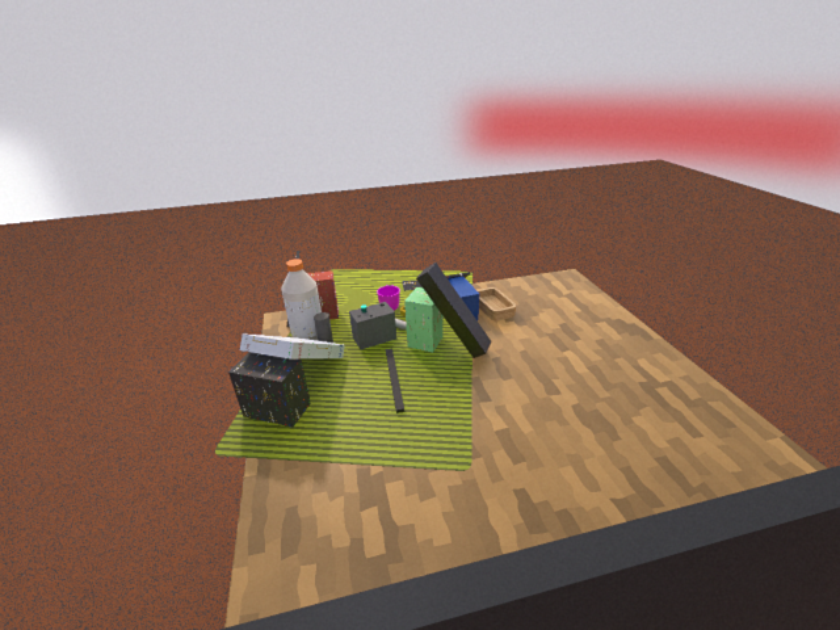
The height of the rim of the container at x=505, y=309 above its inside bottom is 19mm.
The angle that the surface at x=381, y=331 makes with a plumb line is 0 deg.
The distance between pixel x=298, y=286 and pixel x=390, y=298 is 220mm.
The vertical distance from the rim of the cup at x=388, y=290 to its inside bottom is 39mm.
